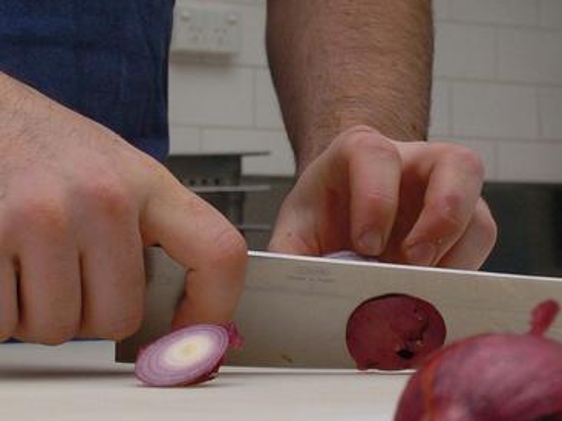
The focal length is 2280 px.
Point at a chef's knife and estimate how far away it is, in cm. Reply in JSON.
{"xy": [466, 303], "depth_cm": 104.5}
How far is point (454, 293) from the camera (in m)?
1.045
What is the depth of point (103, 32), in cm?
130.8
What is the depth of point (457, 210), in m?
1.181
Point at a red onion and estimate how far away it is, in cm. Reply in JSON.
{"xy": [186, 355], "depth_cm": 94.9}
